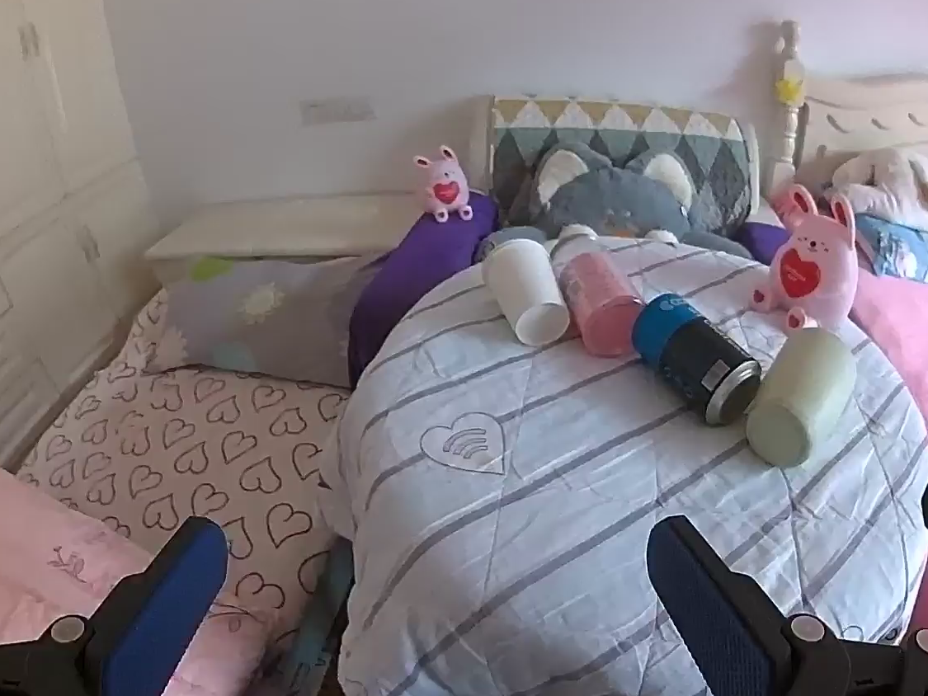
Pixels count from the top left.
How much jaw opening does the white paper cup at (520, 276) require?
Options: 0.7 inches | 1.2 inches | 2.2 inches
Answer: 2.2 inches
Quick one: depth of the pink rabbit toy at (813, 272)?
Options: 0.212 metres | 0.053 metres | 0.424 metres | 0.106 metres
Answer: 0.424 metres
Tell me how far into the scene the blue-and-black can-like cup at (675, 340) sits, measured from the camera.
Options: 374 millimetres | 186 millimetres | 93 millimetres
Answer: 374 millimetres
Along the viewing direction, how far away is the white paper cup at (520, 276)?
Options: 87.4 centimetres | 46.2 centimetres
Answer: 46.2 centimetres
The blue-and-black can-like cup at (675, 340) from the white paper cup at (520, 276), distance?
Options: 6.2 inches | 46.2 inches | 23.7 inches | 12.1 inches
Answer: 6.2 inches
